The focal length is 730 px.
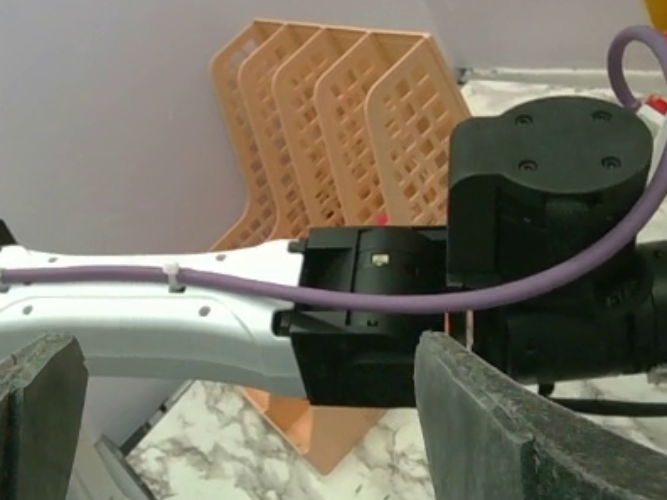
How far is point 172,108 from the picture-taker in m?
0.87

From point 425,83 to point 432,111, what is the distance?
1.07 inches

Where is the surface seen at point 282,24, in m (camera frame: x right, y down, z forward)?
(-0.058, -0.248, 0.804)

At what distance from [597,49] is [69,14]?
2.053 feet

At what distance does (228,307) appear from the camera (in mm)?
326

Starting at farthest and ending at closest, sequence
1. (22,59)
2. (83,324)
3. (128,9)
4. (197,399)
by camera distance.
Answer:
(197,399)
(128,9)
(22,59)
(83,324)

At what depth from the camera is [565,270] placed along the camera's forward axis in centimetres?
27.1

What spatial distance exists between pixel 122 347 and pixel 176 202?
577 millimetres

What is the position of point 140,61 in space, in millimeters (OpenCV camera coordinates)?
(-225, -219, 835)

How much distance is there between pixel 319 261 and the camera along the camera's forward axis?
33.8 cm

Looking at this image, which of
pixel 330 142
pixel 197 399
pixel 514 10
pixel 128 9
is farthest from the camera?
pixel 514 10

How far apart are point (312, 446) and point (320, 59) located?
0.39 meters

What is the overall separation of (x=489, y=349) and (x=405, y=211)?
0.36 metres

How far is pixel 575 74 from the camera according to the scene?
952 mm

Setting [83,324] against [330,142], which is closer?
[83,324]

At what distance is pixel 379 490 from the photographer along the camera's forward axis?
2.188 ft

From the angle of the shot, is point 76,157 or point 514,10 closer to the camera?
point 76,157

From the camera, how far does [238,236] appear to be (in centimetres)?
93.4

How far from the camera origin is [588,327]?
300mm

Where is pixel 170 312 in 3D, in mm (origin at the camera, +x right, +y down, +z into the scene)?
(-75, 28, 329)

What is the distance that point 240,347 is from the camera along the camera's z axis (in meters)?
0.33

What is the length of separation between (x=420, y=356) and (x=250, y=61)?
2.300 feet
